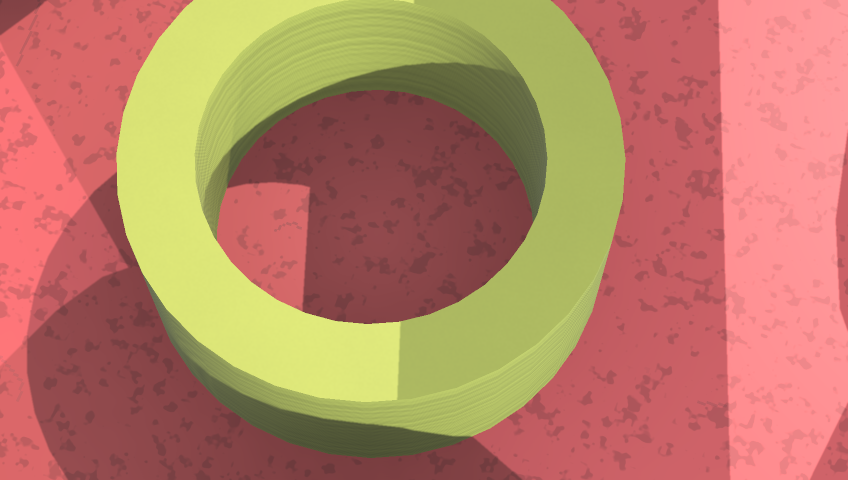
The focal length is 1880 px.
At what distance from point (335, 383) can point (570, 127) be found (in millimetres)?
76

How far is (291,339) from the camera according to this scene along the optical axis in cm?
39.0

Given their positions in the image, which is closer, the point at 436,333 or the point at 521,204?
the point at 436,333

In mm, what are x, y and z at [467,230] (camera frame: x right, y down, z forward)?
(10, -2, 450)

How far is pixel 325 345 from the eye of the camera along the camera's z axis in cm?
39.0

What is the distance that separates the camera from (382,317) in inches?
17.42

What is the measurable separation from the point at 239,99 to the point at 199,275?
53mm

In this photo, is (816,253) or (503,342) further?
(816,253)

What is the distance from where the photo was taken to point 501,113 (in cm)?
44.1

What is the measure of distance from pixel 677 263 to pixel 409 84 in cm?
7.8

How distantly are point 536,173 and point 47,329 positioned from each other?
4.73 inches

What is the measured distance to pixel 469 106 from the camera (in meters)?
0.454

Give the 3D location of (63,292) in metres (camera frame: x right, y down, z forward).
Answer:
(-0.085, 0.012, 0.444)

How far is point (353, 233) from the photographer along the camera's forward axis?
0.450 m

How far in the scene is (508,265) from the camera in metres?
0.396

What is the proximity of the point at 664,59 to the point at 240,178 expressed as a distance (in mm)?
109

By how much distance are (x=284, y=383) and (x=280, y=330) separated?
11 mm

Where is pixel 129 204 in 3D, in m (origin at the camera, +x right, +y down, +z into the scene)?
(-0.063, -0.008, 0.401)

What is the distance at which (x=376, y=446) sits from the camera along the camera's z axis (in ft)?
1.381

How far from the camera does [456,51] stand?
1.416 ft
